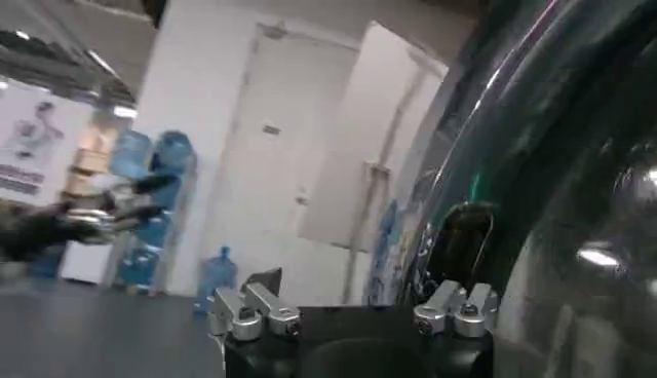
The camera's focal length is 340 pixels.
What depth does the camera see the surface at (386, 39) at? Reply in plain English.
The photo places the surface at (386, 39) at a depth of 138 cm.
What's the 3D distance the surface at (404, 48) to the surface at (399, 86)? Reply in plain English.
The actual distance between the surface at (404, 48) and the surface at (399, 86) is close to 15 cm.
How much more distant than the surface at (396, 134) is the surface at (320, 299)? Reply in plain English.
The surface at (320, 299) is more remote from the camera than the surface at (396, 134) by 206 cm.
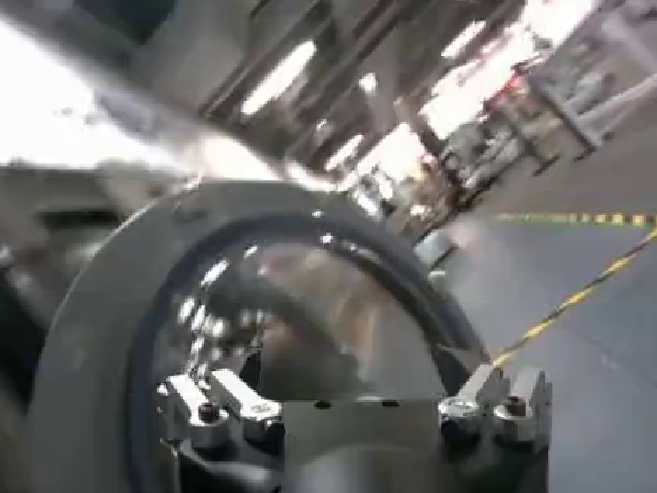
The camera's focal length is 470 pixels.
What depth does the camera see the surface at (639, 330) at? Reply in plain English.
The photo places the surface at (639, 330) at a depth of 123 cm.
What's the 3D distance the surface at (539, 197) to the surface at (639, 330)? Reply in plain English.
The actual distance between the surface at (539, 197) and the surface at (639, 330) is close to 309 cm.
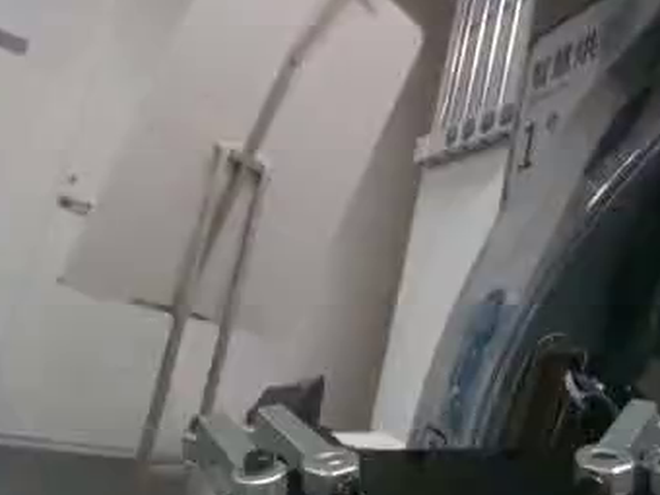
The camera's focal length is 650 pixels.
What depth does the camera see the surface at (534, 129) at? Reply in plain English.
The photo places the surface at (534, 129) at a depth of 39 cm.
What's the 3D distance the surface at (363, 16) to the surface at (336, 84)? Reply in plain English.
The actual distance between the surface at (363, 16) and the surface at (336, 84) is close to 18 cm.
